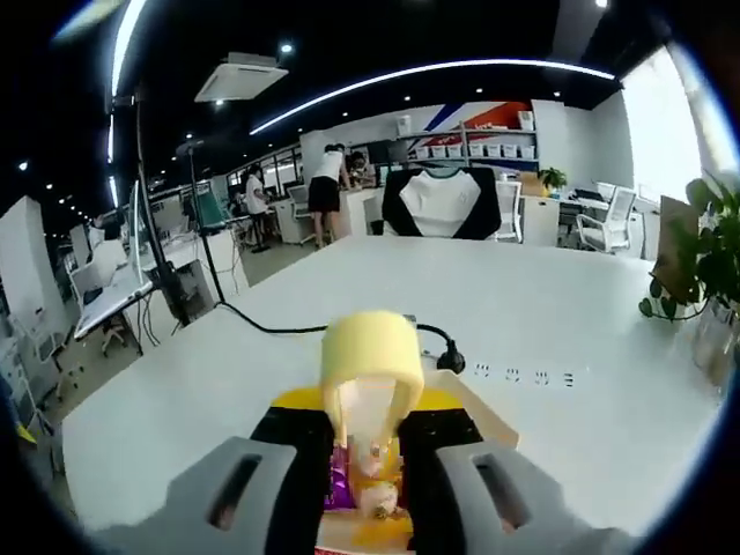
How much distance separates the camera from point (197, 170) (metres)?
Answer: 1.306 metres
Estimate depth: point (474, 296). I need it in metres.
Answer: 0.432 metres
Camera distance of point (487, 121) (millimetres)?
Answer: 3486 millimetres
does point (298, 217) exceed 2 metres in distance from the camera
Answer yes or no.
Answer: yes
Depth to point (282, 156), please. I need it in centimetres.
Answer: 502.9 centimetres
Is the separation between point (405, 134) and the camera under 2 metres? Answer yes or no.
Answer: no
